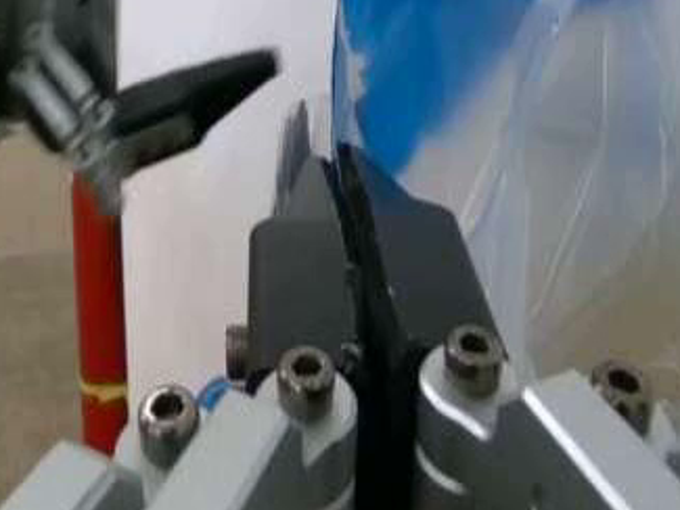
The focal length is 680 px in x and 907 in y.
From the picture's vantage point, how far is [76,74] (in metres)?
0.252

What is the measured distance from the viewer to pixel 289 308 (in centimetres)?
10.0

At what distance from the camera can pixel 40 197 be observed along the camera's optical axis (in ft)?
6.454

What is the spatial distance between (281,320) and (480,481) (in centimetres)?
3.1

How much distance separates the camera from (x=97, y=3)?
280mm

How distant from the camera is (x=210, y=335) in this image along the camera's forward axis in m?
0.782

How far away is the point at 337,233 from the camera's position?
0.117 meters

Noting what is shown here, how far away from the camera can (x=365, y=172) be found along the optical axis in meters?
0.129

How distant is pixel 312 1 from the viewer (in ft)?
1.872

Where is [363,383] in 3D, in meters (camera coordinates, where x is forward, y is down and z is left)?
(0.097, 0.013, -0.003)

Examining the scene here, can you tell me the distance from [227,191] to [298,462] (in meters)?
0.659

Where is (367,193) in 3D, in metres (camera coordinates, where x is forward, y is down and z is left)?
(0.122, -0.009, -0.005)

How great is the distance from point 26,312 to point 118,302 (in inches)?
26.88

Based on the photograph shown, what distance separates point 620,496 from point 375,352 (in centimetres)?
4.0

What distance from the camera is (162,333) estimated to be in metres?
0.903

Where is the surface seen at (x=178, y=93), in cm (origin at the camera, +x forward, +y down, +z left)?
(24.5, -4.5, 6.0)
